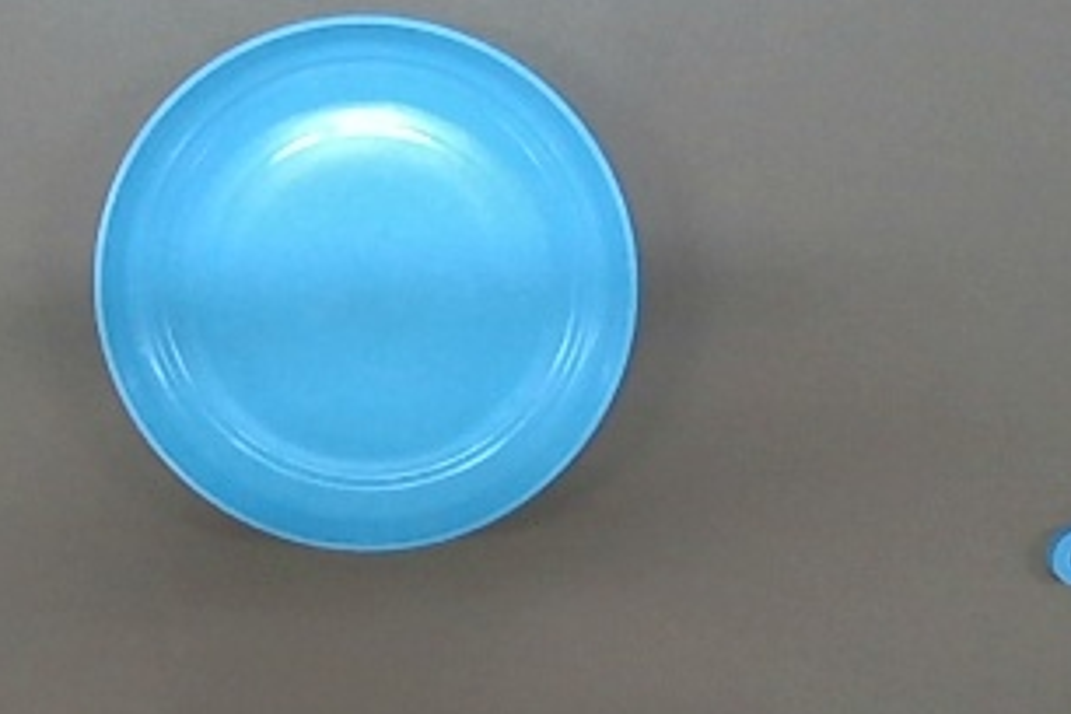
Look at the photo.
How much is the width of the blue plate, in cm?
Answer:
Roughly 19.7 centimetres.
What's the z-distance of the blue plate from the camera, in cm?
Answer:
Depth: 51.3 centimetres.
